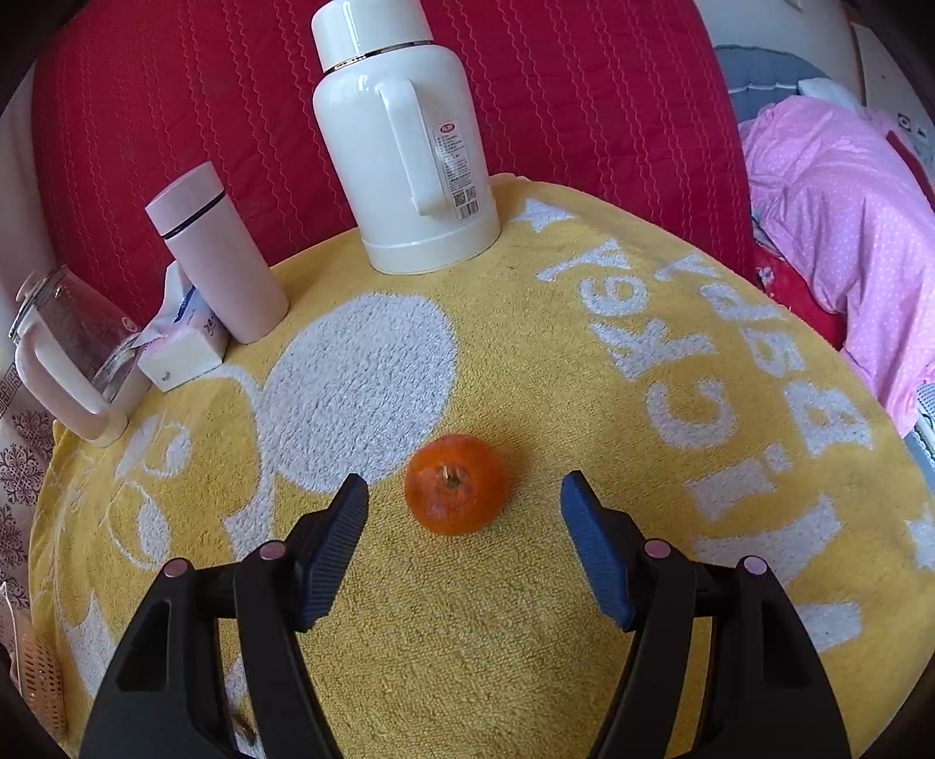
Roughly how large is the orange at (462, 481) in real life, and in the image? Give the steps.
Actual size: about 3.9 cm
Edge pixels: (409, 508), (504, 461)
Apparent size = sqrt((504 - 409)^2 + (508 - 461)^2) = 106 px
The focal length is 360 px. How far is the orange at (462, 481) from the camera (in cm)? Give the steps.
Depth = focal length * actual size / apparent size = 360 * 3.9 / 106 = 13.2 cm
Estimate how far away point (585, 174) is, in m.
0.595
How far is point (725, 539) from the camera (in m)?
0.104
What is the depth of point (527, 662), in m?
0.097
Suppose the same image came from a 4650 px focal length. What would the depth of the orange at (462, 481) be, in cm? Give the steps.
Depth = focal length * actual size / apparent size = 4650 * 3.9 / 106 = 171.1 cm
